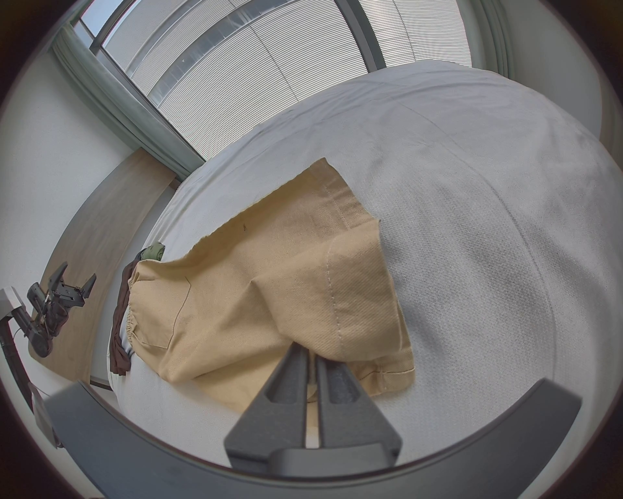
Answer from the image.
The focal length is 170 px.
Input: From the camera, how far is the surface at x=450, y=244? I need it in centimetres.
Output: Estimated at 10.2 cm.
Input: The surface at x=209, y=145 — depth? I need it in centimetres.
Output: The depth is 99.8 cm.
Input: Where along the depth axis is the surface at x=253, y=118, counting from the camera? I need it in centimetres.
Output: 90.8 cm, roughly.
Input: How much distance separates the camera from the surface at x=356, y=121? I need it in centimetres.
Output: Looks like 28.2 cm.
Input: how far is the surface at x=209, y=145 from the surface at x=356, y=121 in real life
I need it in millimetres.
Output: My estimate is 1213 mm.
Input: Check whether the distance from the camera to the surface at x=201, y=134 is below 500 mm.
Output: no
